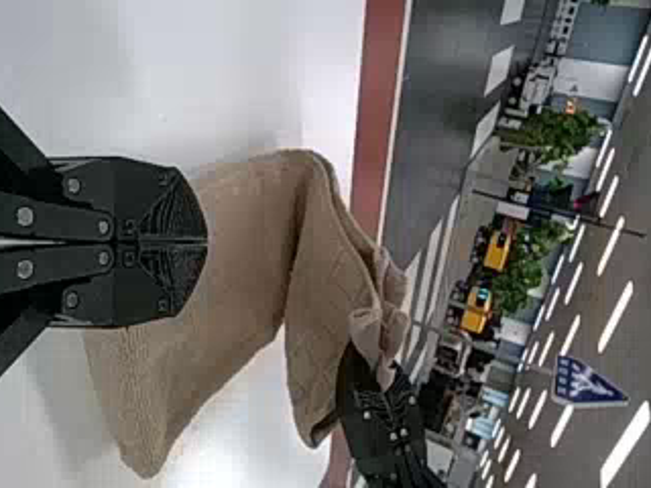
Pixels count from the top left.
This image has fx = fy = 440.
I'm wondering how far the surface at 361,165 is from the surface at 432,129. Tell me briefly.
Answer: Going straight from the surface at 432,129 to the surface at 361,165 covers 5.3 feet.
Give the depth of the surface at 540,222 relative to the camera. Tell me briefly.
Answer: The surface at 540,222 sits 42.6 feet from the camera.
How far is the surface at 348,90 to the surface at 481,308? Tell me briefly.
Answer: Between the surface at 348,90 and the surface at 481,308, the distance is 26.2 feet.
